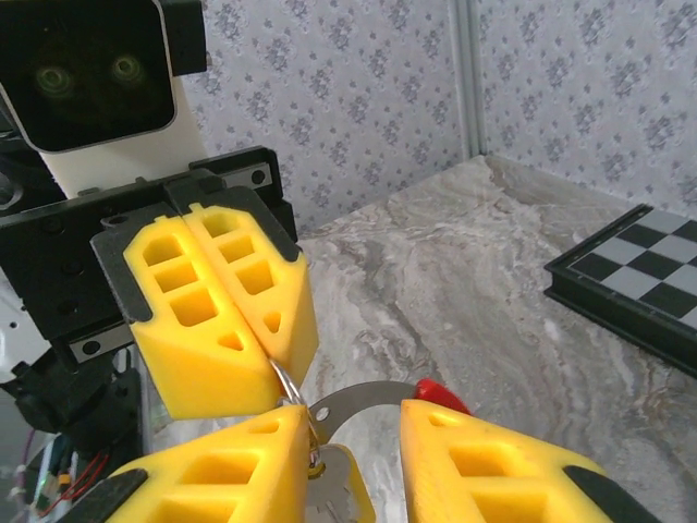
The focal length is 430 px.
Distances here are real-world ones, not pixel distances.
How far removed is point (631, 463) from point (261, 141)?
0.664m

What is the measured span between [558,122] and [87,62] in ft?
2.468

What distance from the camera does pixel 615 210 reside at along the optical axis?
2.023ft

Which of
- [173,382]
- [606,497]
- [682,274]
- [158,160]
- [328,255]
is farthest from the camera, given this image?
[328,255]

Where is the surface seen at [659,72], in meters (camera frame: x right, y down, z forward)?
(0.395, -0.242, 0.537)

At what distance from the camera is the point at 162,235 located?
12.6cm

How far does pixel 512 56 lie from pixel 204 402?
81.0 centimetres

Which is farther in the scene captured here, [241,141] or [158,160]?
[241,141]

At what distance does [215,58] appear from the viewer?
0.652 m

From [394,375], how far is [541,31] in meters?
0.584

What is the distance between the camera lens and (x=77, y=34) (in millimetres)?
108

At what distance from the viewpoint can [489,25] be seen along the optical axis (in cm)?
75.4

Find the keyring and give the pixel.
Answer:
[289,387]

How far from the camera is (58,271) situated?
137 mm

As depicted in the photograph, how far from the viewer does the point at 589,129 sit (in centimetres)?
66.1

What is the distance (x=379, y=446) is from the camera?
16.12 inches

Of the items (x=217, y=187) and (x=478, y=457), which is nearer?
(x=478, y=457)

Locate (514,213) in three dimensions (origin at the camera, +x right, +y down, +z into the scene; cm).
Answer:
(26.2, -7.8, 67.4)
